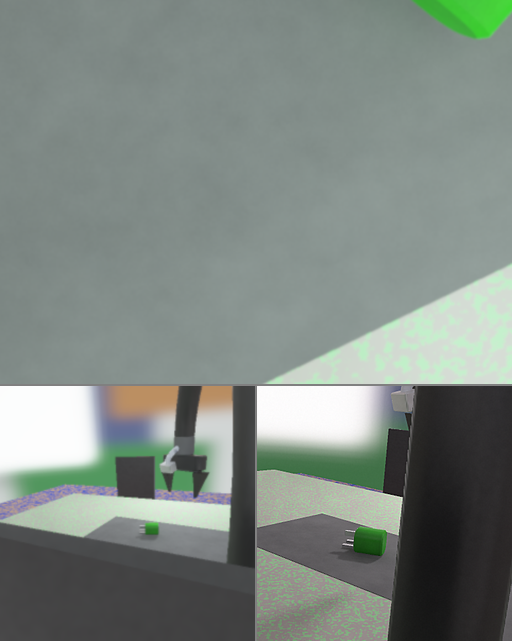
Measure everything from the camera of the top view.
What's the range from the camera to the spot at pixel <339, 146>?
(A) 229 millimeters
(B) 158 millimeters
-> (A)
please estimate depth for the spot at pixel <88, 228>
(A) 362 millimeters
(B) 873 millimeters
(C) 233 millimeters
(D) 562 millimeters
-> (C)
Range to the spot at pixel <24, 36>?
(A) 108 millimeters
(B) 56 millimeters
(C) 208 millimeters
(D) 401 millimeters
-> (C)
How far from the camera would you say the spot at pixel <449, 234> is?
(A) 83 millimeters
(B) 119 millimeters
(C) 244 millimeters
(D) 170 millimeters
-> (C)
Would the spot at pixel <116, 163> be more than 100 millimeters from the camera in this shot?
(A) Yes
(B) No
-> (A)
How far is the spot at pixel <88, 228> away from the spot at pixel <116, 163> (mm)?
-> 27 millimeters
